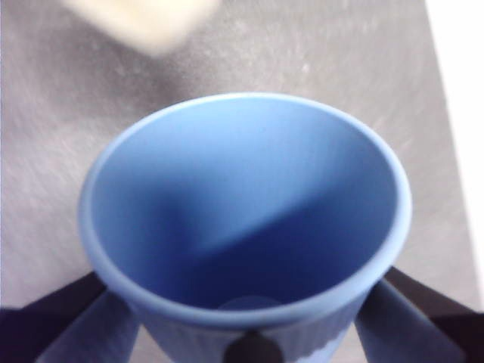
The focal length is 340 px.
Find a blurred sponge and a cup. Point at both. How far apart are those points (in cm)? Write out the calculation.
Blurred sponge: at (144, 18), depth: about 22.6 cm
Cup: at (242, 212), depth: about 13.4 cm
Offset in the image plane: about 13.6 cm
Depth offset = 22.6 - 13.4 = 9.2 cm
Distance = sqrt(offset in the image plane^2 + depth offset^2) = sqrt(13.6^2 + 9.2^2) = 16.4 cm
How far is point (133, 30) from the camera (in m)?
0.220
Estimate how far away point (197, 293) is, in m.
0.141
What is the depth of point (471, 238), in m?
0.687
